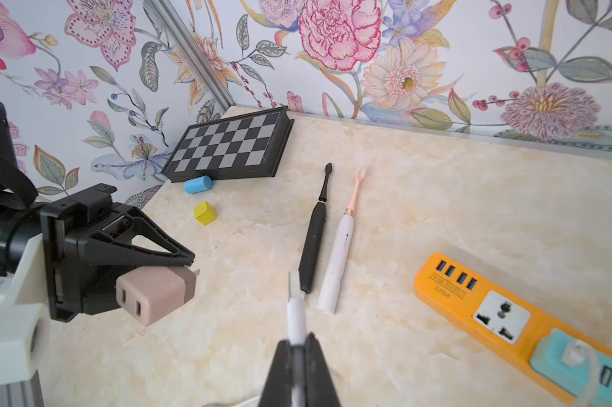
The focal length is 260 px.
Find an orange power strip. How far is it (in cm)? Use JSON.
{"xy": [454, 289], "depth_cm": 26.9}
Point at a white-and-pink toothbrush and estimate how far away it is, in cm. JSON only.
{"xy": [342, 242], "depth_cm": 36.1}
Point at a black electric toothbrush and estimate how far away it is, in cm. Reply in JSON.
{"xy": [309, 259], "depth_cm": 36.7}
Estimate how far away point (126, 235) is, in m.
0.225
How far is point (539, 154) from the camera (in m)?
0.339
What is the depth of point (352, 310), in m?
0.328
